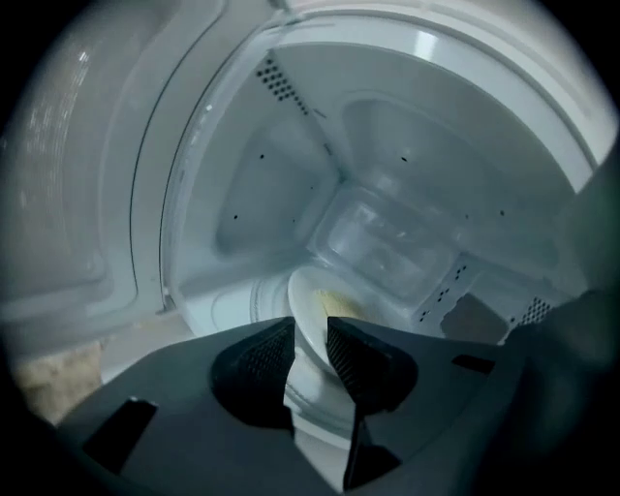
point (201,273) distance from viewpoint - 10 cm
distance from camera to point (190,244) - 9 cm
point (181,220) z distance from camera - 7 cm
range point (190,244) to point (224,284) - 5 cm
